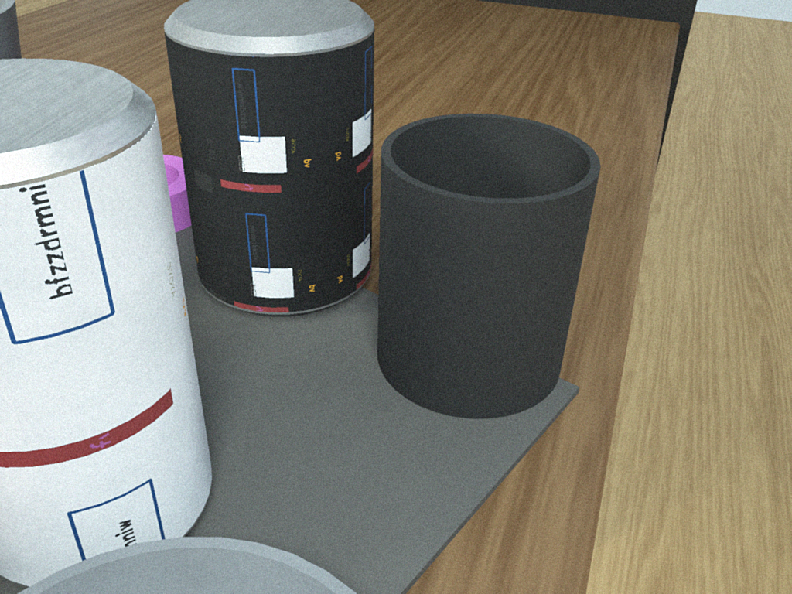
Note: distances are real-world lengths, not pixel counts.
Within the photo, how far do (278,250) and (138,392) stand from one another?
0.12 metres

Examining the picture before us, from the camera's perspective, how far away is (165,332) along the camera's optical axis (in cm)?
17.8

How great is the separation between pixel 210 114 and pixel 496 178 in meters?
0.10

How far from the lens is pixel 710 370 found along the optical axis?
1.58 metres

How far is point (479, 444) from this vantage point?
24.9cm

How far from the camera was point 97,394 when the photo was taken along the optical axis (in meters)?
0.17

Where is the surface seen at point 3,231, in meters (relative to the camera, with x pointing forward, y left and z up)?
(0.139, 0.072, 0.012)

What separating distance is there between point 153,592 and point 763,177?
2.54 meters

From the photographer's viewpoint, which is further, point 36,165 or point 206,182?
point 206,182

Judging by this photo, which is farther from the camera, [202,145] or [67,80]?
[202,145]

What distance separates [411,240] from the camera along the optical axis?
23.1cm

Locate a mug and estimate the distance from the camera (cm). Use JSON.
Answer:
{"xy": [479, 259], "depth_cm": 22.3}

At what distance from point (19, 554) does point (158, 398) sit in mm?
54

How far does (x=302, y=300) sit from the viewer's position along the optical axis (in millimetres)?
297

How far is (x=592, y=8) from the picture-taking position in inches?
28.87

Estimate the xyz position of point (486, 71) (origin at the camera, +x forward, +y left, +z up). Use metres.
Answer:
(0.579, -0.069, 0.172)

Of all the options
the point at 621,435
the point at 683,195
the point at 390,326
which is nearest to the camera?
the point at 390,326

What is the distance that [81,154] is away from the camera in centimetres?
14.3
